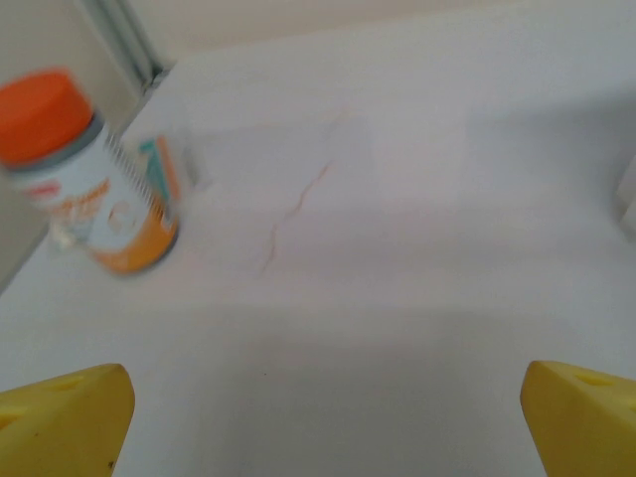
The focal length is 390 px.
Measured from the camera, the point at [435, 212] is 22.6 centimetres away.
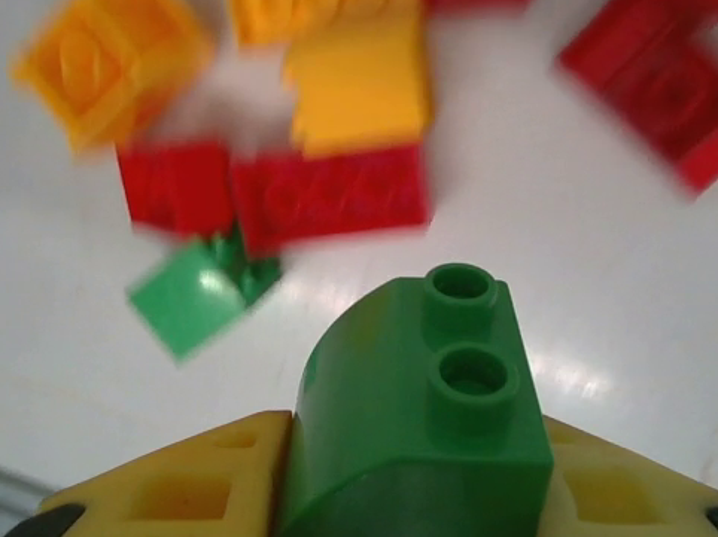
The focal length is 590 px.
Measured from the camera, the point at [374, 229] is 19.3 centimetres away.
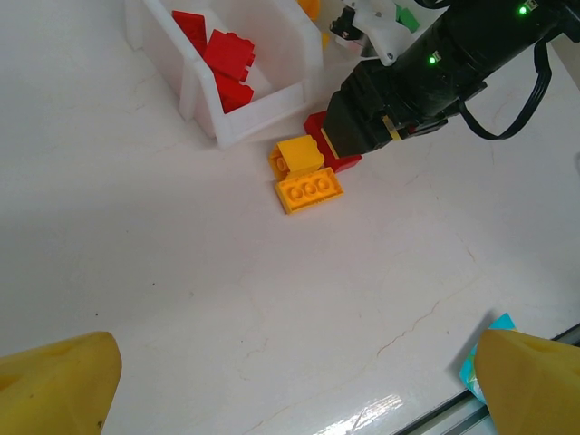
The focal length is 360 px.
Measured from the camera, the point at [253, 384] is 28.0 centimetres away.
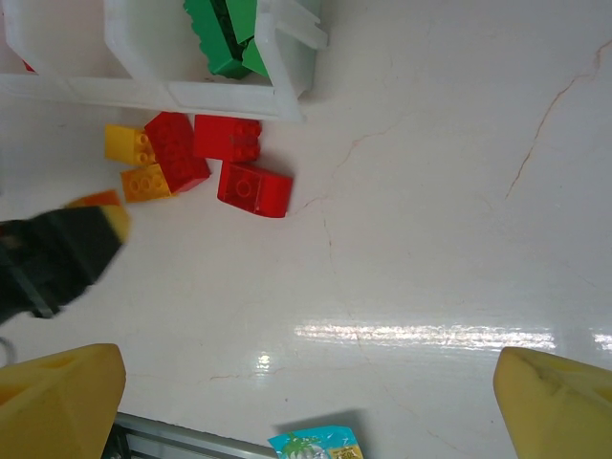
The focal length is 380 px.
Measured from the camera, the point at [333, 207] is 27.9 centimetres away.
